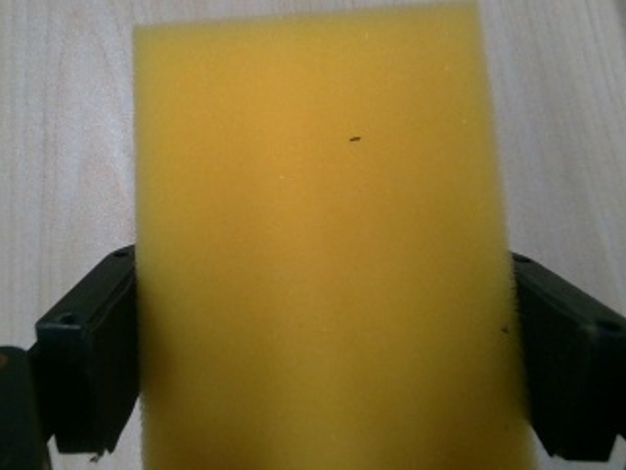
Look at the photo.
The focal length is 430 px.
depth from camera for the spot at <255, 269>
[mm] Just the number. 67
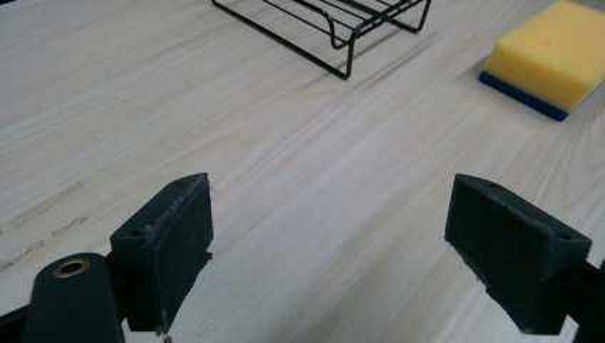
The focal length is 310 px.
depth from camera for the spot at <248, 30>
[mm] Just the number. 304
